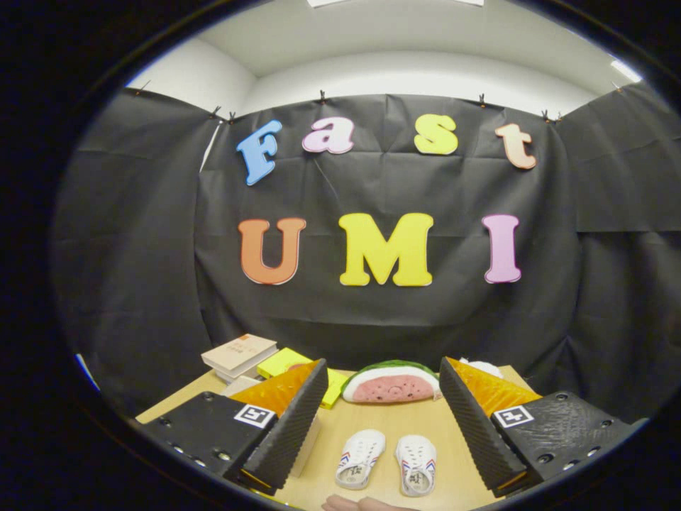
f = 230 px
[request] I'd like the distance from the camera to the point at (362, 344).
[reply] It's 32.2in away.
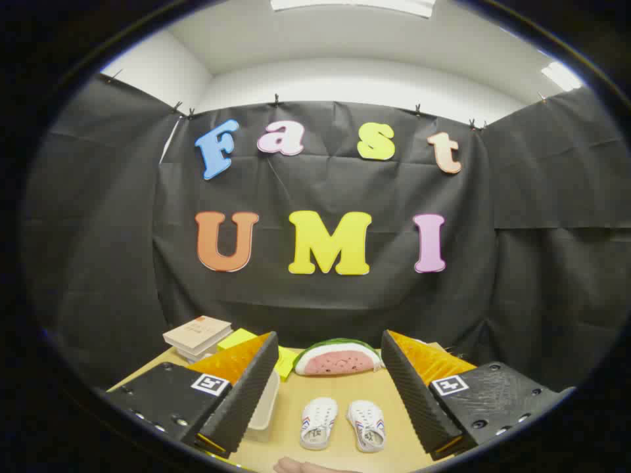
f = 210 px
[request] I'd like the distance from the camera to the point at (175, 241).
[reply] It's 35.3in away.
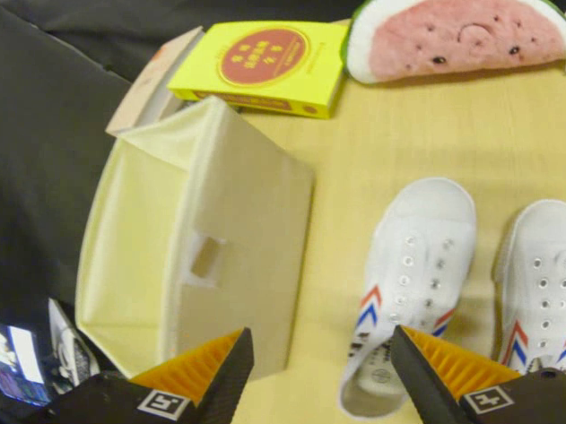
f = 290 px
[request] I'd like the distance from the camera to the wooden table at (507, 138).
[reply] It's 8.1in away.
